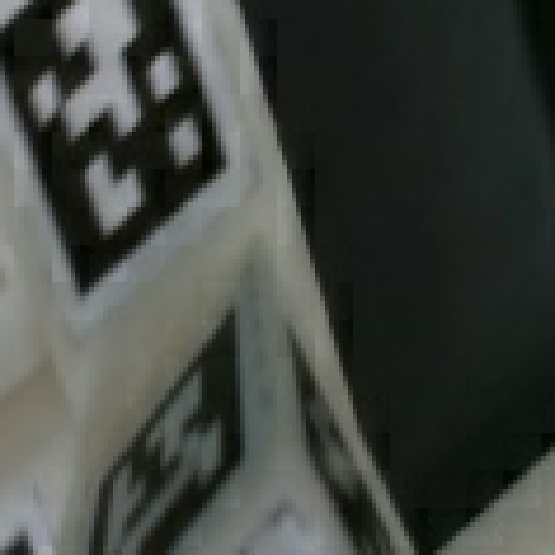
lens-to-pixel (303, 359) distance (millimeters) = 79
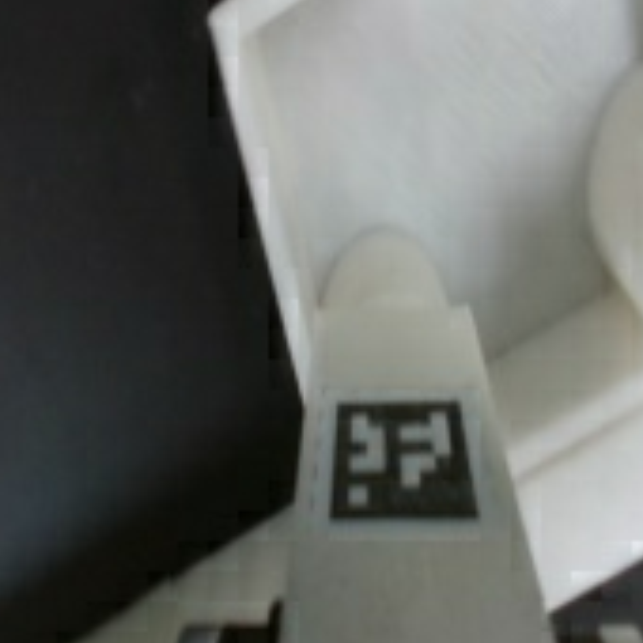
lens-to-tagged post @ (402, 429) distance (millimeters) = 83
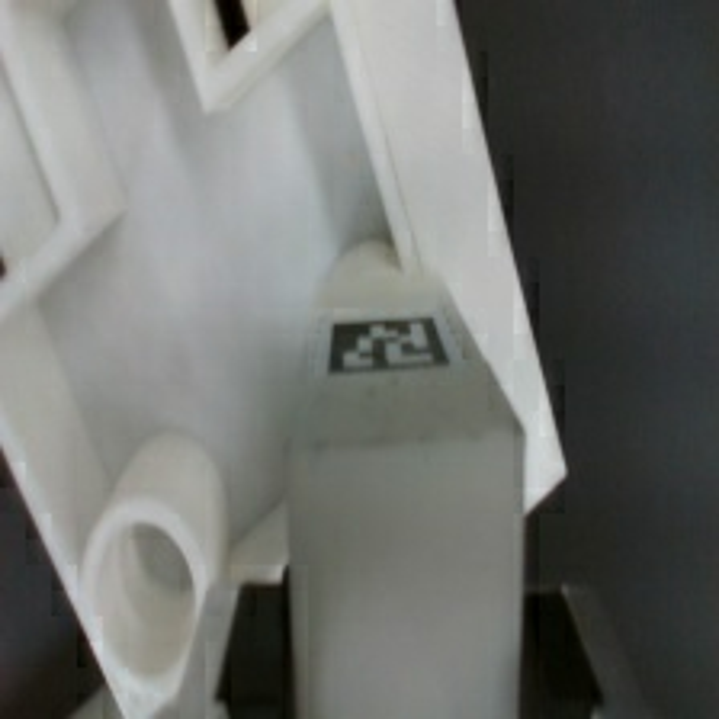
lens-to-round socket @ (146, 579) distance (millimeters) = 155
